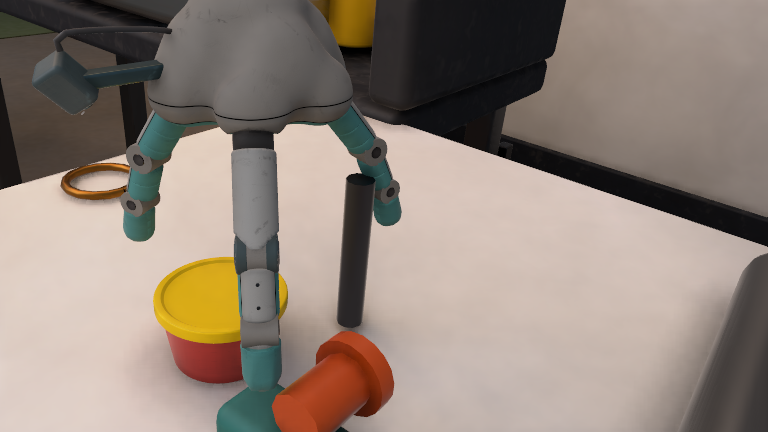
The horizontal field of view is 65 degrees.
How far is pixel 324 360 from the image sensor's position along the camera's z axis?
14.20 inches

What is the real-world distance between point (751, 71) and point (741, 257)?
6.069ft

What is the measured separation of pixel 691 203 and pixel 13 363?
2.488 m

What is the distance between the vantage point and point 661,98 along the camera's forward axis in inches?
93.95

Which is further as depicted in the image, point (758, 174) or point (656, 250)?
point (758, 174)

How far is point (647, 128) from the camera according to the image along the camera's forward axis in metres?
2.456

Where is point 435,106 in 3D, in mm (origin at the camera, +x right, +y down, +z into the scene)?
(86, -184, 1021)

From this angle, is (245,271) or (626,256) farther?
(626,256)

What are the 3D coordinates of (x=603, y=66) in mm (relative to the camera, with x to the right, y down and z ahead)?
(893, -608, 2477)

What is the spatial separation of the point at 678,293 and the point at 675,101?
2.021 meters

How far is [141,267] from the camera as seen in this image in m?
0.553

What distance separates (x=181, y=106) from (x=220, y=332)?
15.7cm

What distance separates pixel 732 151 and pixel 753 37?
1.366ft

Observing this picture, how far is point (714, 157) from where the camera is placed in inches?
92.28

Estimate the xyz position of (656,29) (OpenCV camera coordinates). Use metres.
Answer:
(1.036, -0.709, 2.315)

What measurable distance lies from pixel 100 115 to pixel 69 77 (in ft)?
9.600

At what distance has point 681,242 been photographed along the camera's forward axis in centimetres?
69.2

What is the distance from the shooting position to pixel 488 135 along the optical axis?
1.438m

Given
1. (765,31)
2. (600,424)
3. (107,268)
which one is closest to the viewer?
(600,424)

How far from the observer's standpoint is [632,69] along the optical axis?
241.4cm

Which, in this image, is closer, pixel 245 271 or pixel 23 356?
pixel 245 271

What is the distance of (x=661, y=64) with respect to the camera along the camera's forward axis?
7.695ft

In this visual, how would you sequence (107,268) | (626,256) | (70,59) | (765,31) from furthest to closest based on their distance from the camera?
(765,31)
(626,256)
(107,268)
(70,59)
